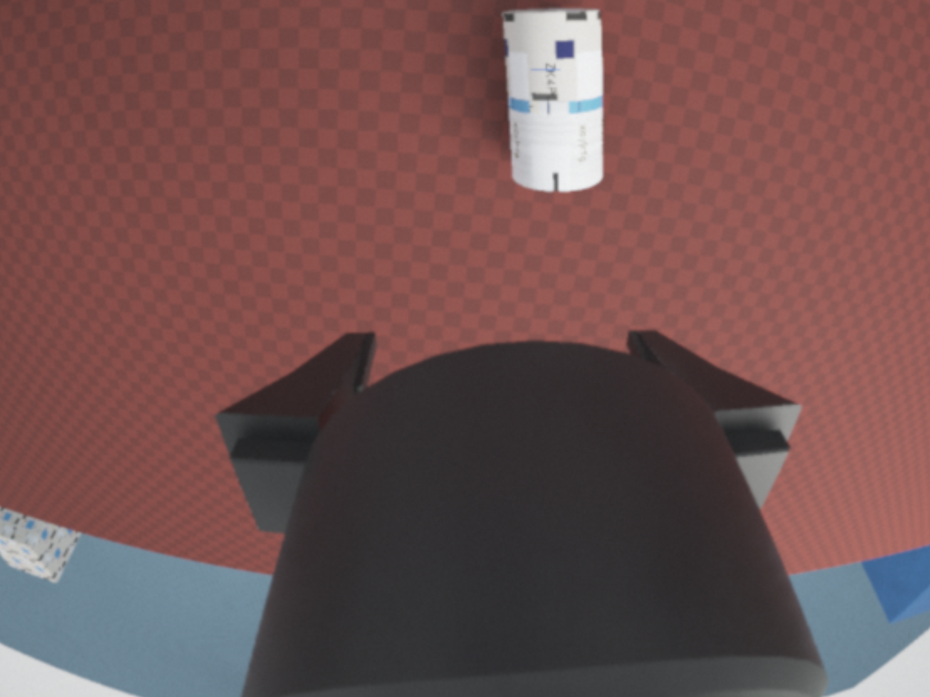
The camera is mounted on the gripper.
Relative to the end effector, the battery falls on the right.
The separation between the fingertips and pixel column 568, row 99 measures 8.4 cm.
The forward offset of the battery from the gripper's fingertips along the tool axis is 6.4 cm.
